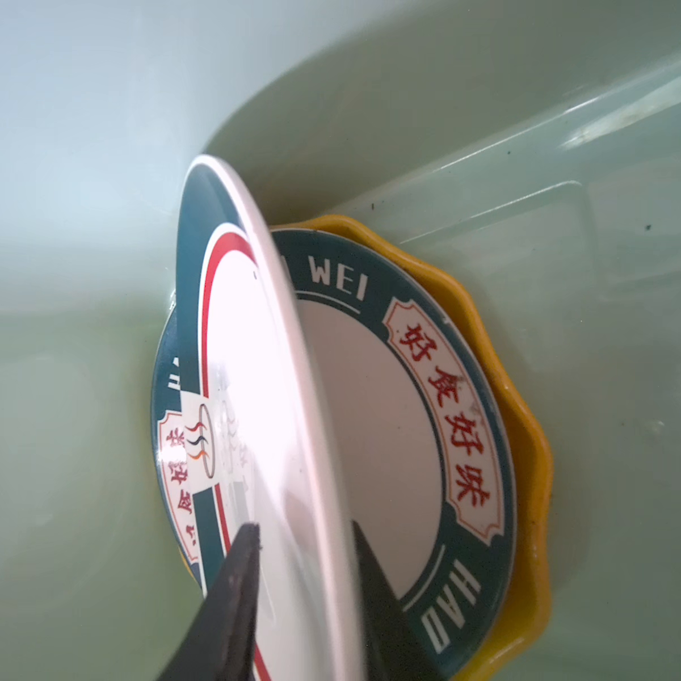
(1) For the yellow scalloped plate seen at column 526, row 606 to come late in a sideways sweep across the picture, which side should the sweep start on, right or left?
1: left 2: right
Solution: 1: left
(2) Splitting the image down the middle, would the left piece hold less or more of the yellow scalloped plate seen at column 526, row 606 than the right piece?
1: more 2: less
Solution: 2: less
